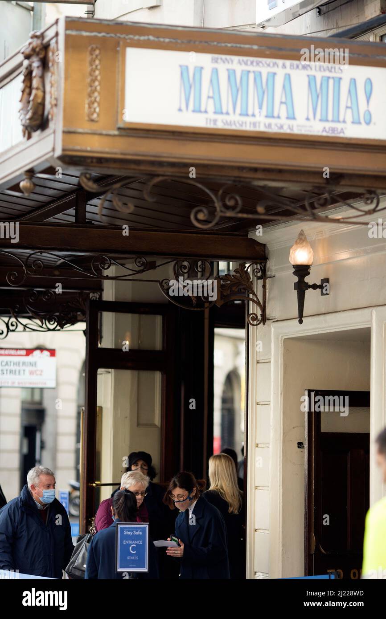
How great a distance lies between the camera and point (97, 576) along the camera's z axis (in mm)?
10797

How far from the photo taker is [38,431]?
156 ft

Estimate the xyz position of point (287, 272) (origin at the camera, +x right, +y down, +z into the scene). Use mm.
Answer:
(776, -305, 14602)

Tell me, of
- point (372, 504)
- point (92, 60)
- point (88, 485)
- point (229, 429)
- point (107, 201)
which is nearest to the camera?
point (92, 60)

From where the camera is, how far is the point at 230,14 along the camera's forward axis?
643 inches

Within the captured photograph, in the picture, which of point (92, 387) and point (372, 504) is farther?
point (92, 387)

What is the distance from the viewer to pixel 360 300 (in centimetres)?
1255

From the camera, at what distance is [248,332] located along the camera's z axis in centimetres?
1567

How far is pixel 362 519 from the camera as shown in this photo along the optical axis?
573 inches

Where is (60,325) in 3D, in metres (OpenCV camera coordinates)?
(-1.61, 0.20, 21.61)

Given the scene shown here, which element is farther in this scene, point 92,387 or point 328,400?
point 92,387

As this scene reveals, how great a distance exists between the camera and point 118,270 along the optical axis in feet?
68.1

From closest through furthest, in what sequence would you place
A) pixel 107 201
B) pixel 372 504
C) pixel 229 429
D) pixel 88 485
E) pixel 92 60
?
pixel 92 60 < pixel 372 504 < pixel 107 201 < pixel 88 485 < pixel 229 429

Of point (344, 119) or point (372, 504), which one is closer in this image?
point (344, 119)

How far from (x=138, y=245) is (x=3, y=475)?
109 ft

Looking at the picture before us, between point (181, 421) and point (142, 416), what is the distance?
0.60 meters

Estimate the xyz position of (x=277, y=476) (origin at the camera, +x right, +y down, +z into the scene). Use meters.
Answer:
(0.68, 1.36, 14.48)

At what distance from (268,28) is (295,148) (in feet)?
24.6

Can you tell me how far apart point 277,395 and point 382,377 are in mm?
2744

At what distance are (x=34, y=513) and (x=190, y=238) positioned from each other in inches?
100

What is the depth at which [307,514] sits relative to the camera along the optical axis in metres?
14.1

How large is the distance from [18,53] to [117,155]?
1233mm

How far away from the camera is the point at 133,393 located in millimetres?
20141
